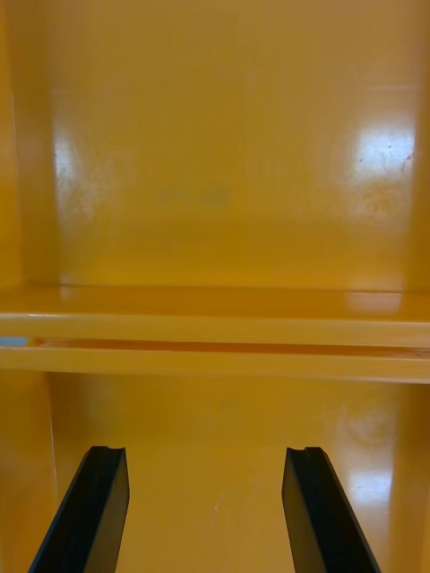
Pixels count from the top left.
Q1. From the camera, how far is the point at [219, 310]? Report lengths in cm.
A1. 20.8 centimetres.

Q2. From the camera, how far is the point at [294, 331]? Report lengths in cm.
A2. 19.3 centimetres.

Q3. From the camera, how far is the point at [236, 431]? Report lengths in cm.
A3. 27.3 centimetres.

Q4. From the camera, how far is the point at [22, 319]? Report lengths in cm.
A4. 20.2 centimetres.

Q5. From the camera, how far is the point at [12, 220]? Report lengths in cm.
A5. 25.0 centimetres.

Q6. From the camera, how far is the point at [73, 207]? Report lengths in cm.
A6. 25.1 centimetres.

